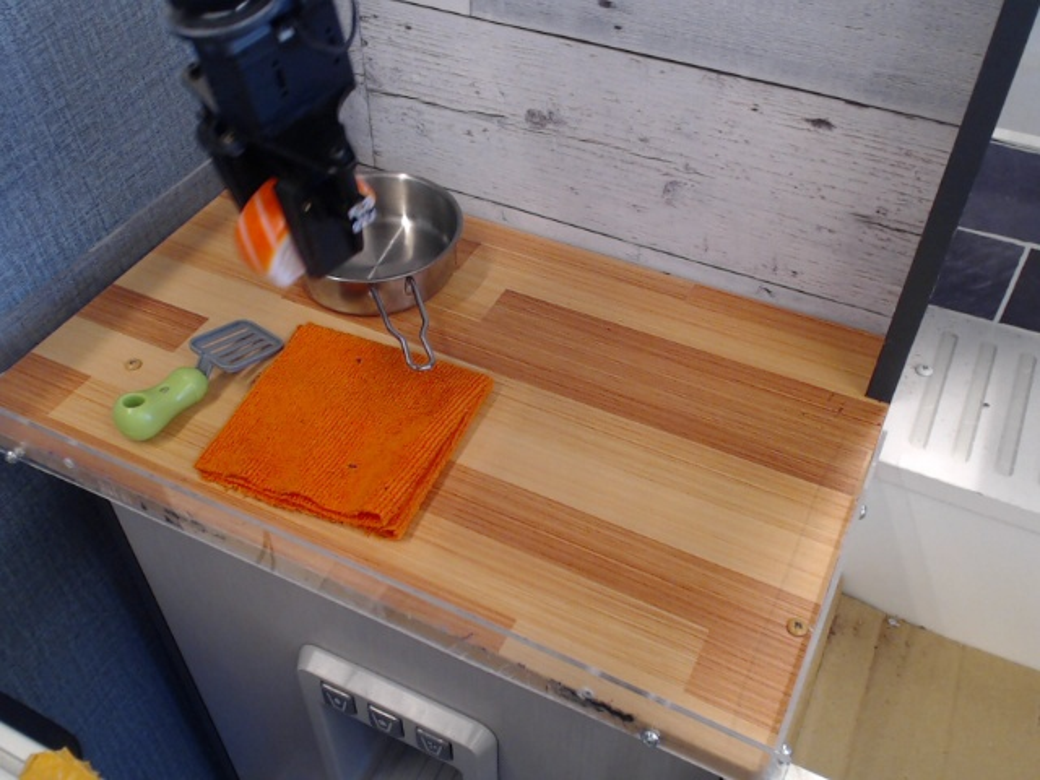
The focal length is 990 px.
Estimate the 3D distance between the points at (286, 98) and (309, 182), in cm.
3.1
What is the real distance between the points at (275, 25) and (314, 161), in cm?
4.7
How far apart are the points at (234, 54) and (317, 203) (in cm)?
6.0
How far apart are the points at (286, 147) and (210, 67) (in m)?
0.038
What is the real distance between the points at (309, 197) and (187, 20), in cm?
7.1
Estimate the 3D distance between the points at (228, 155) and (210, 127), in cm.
1.4
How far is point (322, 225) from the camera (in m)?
0.378
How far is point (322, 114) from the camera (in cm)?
36.8
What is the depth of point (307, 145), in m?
0.356
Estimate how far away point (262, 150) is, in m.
0.387
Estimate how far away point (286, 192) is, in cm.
36.7
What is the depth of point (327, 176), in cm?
36.8
